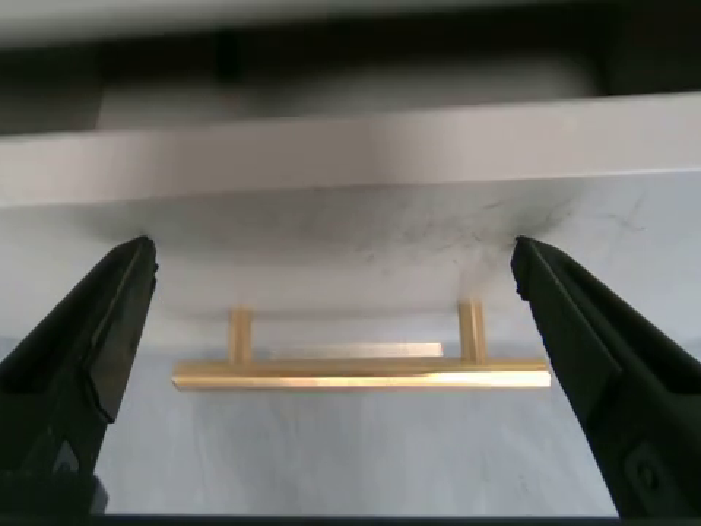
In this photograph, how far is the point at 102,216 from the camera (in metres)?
0.118

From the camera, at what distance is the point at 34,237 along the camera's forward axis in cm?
12.7

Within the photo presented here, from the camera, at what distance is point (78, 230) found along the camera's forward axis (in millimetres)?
124

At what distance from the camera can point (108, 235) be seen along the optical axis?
12.8cm

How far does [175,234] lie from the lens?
0.130m

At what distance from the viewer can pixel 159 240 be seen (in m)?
0.133

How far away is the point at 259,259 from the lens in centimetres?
14.9
